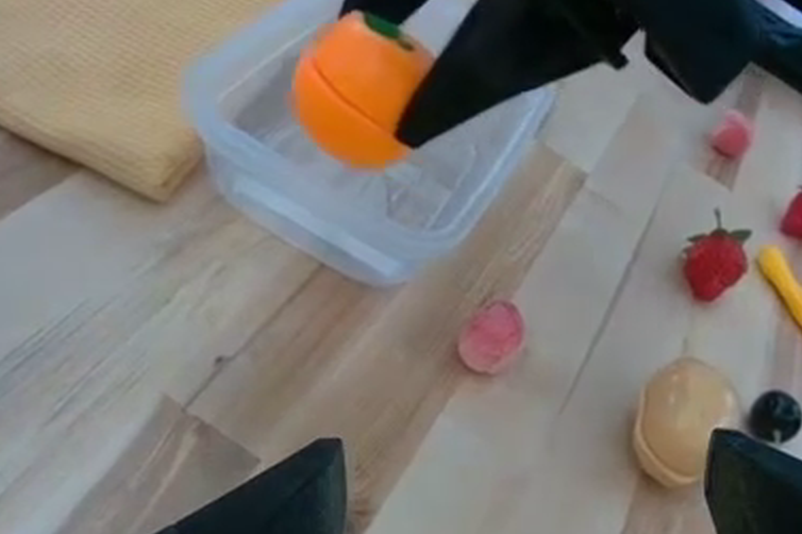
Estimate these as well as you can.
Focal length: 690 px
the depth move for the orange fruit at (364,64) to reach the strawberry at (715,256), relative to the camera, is farther
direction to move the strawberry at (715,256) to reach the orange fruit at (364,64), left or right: left
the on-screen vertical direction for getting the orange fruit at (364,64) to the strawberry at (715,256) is down
